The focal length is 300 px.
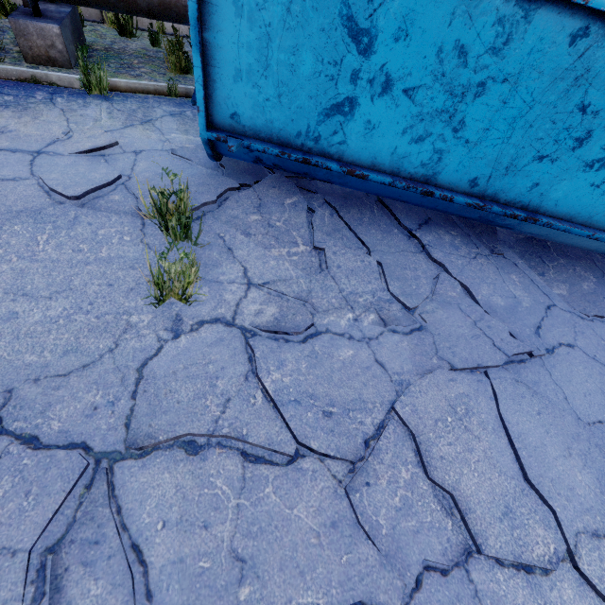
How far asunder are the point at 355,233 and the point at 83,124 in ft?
11.5

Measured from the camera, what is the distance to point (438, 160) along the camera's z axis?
8.48ft

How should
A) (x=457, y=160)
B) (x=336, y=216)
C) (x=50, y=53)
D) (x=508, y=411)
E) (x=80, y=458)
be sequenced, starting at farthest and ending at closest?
(x=50, y=53) → (x=336, y=216) → (x=457, y=160) → (x=508, y=411) → (x=80, y=458)

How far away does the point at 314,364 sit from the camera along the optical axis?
82.5 inches

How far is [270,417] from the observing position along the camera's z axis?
1.74 meters

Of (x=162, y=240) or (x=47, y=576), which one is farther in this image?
(x=162, y=240)

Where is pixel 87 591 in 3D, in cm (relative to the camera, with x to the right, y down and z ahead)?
(-87, 117, 122)

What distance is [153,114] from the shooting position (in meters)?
4.13

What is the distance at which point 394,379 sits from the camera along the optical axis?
7.15 ft

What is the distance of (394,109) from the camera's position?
2.33 m

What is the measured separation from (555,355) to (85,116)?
5726 mm

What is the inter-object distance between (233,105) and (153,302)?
173 centimetres

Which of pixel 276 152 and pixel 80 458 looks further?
pixel 276 152

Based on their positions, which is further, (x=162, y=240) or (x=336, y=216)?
(x=336, y=216)

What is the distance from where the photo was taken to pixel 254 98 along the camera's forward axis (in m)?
2.43

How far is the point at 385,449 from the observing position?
1.81m

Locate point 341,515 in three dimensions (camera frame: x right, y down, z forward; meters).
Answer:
(0.20, 1.06, 1.51)

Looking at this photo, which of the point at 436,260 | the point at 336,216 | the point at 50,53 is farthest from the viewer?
the point at 50,53

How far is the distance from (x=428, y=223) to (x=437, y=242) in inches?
14.6

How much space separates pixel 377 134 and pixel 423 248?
1273 mm

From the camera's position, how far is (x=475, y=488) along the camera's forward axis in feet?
5.80

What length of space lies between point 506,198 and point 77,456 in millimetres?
3649

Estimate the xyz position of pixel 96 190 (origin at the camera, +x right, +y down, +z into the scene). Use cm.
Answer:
(-191, -104, 281)
